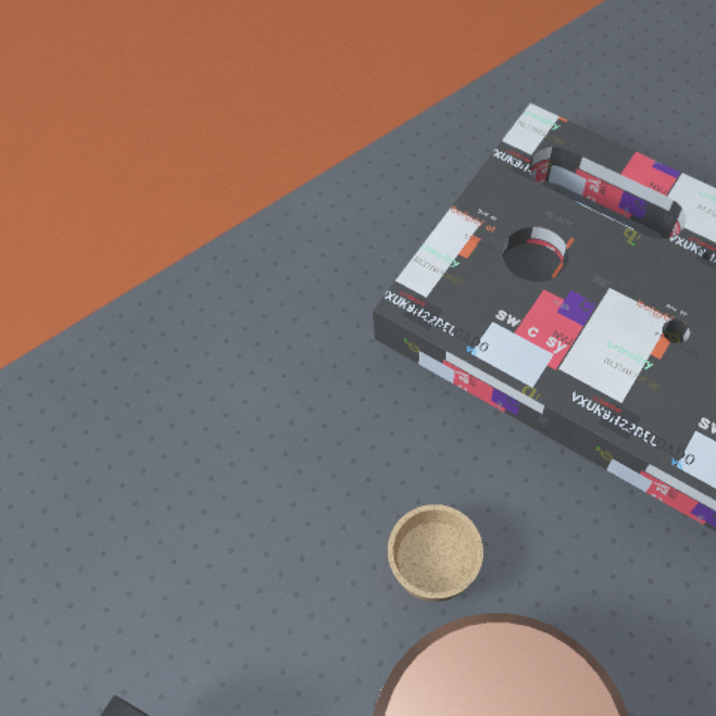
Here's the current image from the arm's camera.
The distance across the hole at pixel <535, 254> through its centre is 0.028 meters.
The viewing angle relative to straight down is 28°.
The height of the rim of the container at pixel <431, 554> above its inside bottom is 0.011 meters.
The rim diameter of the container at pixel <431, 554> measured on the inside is 0.031 meters.
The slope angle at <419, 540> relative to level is 0°.
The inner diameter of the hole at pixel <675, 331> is 0.011 meters.
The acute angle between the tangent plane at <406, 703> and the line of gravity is 90°.
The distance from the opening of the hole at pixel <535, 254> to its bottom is 0.012 meters.
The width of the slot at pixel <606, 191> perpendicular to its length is 0.024 meters.
